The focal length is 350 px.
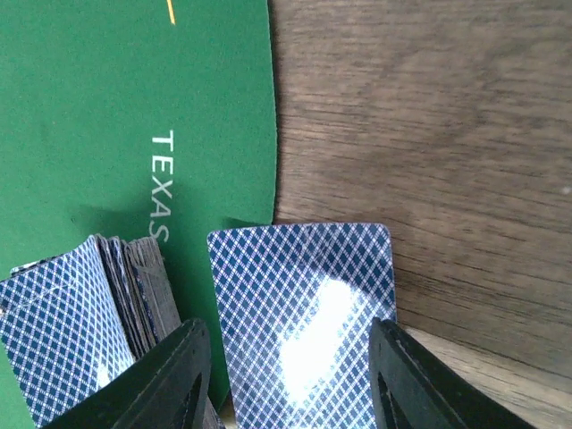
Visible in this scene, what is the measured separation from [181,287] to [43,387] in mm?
61

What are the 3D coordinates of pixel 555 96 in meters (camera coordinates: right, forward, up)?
(0.063, 0.080, 0.027)

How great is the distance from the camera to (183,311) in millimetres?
138

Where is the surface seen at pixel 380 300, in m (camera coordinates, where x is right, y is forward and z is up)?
(0.028, 0.100, -0.025)

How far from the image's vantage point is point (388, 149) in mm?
98

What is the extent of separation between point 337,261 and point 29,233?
0.164 meters

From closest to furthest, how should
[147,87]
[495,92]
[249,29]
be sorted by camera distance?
[495,92] → [249,29] → [147,87]

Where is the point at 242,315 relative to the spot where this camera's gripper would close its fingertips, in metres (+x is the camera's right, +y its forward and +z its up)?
(-0.015, 0.021, 0.001)

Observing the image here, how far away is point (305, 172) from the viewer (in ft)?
0.359

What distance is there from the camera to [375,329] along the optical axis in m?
0.086

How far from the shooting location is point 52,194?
0.164 m

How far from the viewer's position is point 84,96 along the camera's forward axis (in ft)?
0.473

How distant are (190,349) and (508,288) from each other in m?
0.081

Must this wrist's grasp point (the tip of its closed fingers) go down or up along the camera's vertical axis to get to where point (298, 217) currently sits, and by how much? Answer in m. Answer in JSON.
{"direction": "up", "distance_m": 0.033}

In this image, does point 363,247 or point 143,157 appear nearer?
point 363,247

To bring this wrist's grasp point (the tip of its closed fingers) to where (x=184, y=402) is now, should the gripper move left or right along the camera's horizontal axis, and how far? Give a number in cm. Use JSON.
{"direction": "left", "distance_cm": 1.8}

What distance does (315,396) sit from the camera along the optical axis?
112 millimetres

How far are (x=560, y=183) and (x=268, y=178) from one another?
0.078 metres

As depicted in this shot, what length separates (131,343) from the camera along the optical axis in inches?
4.36

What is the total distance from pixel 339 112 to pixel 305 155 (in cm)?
1.6

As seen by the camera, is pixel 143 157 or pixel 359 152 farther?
pixel 143 157

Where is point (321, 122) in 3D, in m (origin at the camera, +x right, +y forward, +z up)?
(0.011, 0.105, 0.027)

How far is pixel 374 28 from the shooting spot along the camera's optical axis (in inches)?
3.70

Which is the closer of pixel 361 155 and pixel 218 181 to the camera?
pixel 361 155

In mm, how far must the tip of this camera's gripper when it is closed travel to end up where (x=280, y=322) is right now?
17

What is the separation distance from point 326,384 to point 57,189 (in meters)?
0.146

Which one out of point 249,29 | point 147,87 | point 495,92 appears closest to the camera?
point 495,92
